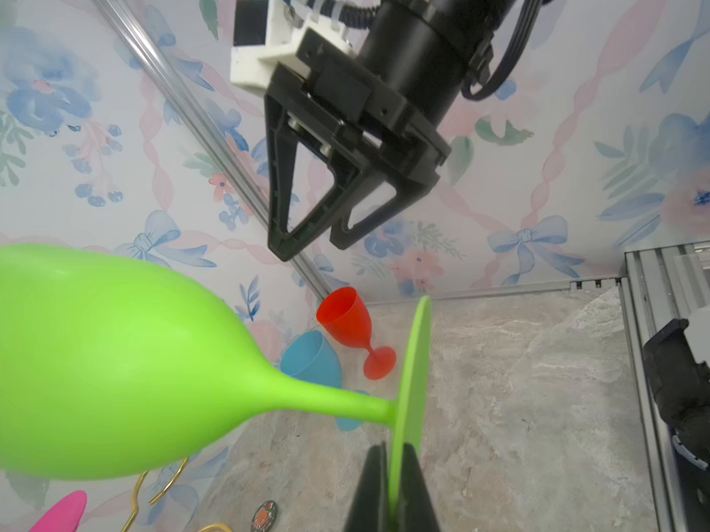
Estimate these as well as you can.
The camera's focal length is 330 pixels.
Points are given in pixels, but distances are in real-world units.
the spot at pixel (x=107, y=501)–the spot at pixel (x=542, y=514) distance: 668 mm.
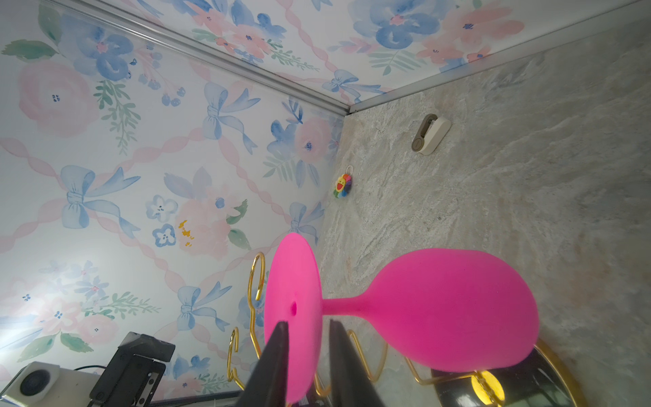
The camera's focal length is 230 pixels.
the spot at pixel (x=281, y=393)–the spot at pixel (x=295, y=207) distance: 700 mm.
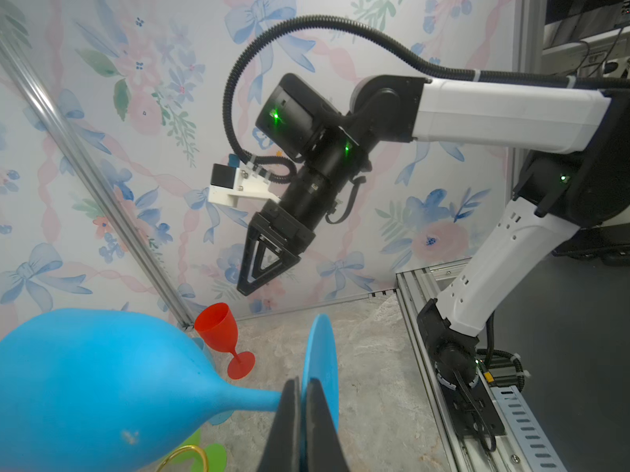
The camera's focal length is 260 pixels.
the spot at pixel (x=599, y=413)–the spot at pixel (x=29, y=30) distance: 1241 mm.
